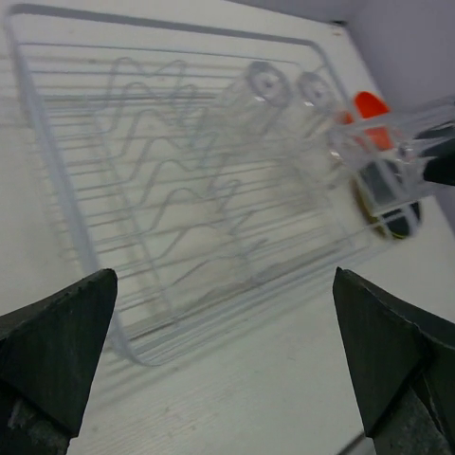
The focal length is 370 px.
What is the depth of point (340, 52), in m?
0.80
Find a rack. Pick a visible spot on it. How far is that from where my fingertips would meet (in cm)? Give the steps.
Where the fingertips would meet: pixel (220, 291), depth ≈ 14.8 cm
Rack: pixel (210, 217), depth ≈ 45.3 cm
Ahead = object depth − fingertip depth = 45.3 − 14.8 = 30.5 cm
Right of the fingertips ≈ -2.9 cm
Down from the fingertips ≈ -4.0 cm
Straight-line distance = √(ahead² + right² + down²) = √(30.5² + (-2.9)² + (-4.0)²) = 30.9 cm
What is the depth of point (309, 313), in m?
0.47
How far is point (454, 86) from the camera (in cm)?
75.4
